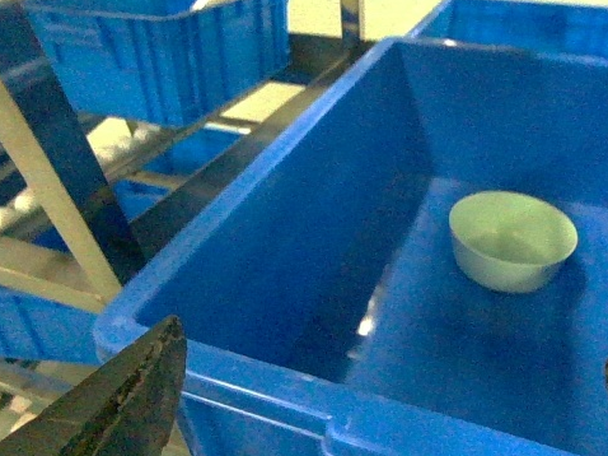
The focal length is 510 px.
Prompt: Estimate the true distance between the green bowl and the deep blue crate.
A: 0.282 m B: 0.616 m C: 0.417 m
Response: C

Prompt: i wonder if the green bowl is wider than 0.2 m
A: Yes B: No
Response: B

Prompt: What's the camera's distance to the deep blue crate?
A: 0.175 m B: 0.084 m
Response: A

